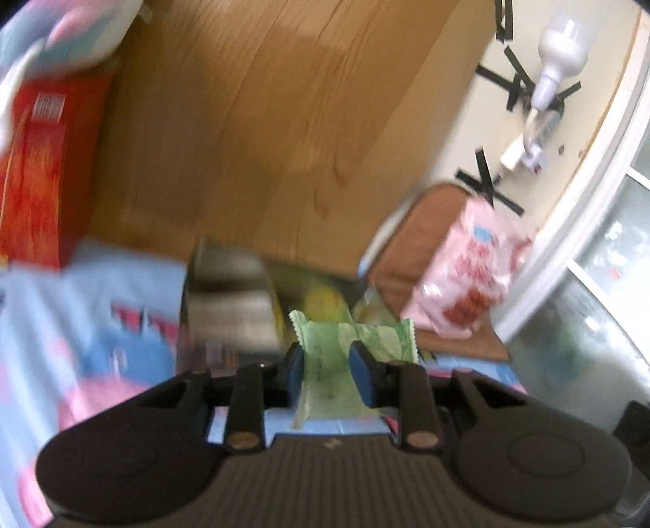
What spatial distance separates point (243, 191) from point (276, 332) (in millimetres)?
194

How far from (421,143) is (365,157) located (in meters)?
0.080

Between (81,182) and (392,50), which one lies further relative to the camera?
(392,50)

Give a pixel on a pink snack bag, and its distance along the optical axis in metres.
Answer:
(466, 276), 0.429 metres

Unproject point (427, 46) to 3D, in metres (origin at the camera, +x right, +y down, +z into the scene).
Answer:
(0.115, -0.284, 0.273)

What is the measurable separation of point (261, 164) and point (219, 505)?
1.163 feet

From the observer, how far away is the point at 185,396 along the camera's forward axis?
7.5 cm

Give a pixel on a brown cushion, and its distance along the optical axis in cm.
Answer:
(410, 243), 47.5 cm

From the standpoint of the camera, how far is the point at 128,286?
26.7 centimetres

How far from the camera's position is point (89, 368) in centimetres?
17.7

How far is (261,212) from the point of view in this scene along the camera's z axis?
386 mm

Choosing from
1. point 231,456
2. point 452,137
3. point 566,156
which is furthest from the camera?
point 566,156

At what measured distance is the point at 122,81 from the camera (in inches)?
8.52

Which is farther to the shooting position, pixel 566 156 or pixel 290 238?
pixel 566 156

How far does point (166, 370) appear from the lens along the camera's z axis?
222mm

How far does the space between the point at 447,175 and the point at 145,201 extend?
432 millimetres

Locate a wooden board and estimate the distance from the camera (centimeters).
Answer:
[284,134], 32.0 centimeters

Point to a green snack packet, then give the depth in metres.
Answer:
(333, 365), 0.149 metres

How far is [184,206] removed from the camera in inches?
13.45

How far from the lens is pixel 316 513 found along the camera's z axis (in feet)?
0.129

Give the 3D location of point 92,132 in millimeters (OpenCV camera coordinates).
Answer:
(-249, -153, 210)

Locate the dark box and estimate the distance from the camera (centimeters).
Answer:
(231, 308), 26.6 centimeters

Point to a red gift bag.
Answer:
[36,174]
